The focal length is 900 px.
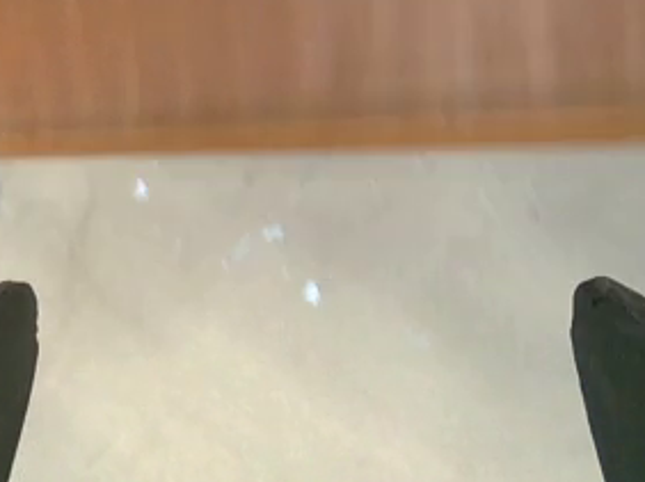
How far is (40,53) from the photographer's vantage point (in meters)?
0.30

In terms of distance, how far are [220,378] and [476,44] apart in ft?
0.52

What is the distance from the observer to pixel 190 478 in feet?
1.15

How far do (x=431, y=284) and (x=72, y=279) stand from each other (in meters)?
0.15

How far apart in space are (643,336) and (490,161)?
11.5 centimetres

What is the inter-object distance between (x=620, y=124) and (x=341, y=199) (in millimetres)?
84

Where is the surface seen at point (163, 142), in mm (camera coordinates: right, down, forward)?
(-51, -32, 289)

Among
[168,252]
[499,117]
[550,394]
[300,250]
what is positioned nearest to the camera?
[499,117]

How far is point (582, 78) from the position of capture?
0.674 ft

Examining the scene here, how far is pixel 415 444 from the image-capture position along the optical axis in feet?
0.92

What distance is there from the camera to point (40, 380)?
38.2 cm

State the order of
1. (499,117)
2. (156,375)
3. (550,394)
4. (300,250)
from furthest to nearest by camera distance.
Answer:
(156,375), (300,250), (550,394), (499,117)

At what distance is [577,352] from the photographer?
14.8 centimetres

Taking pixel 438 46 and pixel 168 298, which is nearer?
pixel 438 46

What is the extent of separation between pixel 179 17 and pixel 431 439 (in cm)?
14.8

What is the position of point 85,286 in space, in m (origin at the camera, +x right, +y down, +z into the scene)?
(-0.090, 0.017, 0.341)

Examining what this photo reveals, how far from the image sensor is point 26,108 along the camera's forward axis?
318mm

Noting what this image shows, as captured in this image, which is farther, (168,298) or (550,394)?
(168,298)

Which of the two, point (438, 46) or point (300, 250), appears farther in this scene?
point (300, 250)

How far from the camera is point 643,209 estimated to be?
213 mm

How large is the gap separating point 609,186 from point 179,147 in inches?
5.32

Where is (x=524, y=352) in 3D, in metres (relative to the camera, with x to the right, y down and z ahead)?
(0.055, 0.030, 0.246)

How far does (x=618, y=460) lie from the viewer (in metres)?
0.13
